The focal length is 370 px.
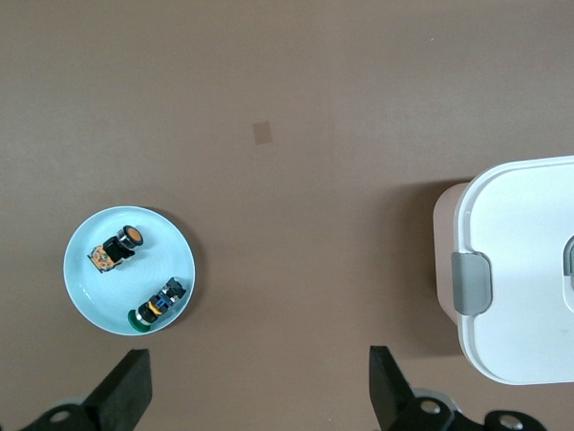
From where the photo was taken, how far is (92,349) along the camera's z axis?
1.788ft

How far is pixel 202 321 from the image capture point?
540 millimetres

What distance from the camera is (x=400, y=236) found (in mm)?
526

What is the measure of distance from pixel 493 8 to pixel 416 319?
0.444 meters

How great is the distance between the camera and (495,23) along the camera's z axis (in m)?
0.499

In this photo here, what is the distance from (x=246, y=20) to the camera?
1.644ft

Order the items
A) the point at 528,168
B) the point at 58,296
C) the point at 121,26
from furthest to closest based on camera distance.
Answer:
the point at 58,296, the point at 121,26, the point at 528,168

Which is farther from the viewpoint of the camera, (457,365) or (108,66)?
(457,365)

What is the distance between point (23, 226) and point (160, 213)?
0.202 m

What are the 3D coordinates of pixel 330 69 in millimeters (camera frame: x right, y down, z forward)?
(60, -200, 506)

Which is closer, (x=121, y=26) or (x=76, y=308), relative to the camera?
(x=121, y=26)

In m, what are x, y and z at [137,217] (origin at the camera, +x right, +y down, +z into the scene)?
(-0.212, 0.003, 0.522)

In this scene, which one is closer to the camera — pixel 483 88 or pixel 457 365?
pixel 483 88

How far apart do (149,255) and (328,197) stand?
26.8 centimetres

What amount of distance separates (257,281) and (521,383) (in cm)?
33.4

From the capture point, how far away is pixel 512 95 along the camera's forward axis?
0.507 metres

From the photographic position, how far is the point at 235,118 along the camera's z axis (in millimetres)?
513

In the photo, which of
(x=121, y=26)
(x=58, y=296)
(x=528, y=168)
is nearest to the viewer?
(x=528, y=168)

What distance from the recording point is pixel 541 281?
0.374 meters

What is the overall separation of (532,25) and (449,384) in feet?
1.702

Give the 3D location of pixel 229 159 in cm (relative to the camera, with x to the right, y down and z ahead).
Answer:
(-8.0, -7.9, 51.8)

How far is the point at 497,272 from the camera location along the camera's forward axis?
0.373 m

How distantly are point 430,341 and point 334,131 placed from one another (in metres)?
0.334
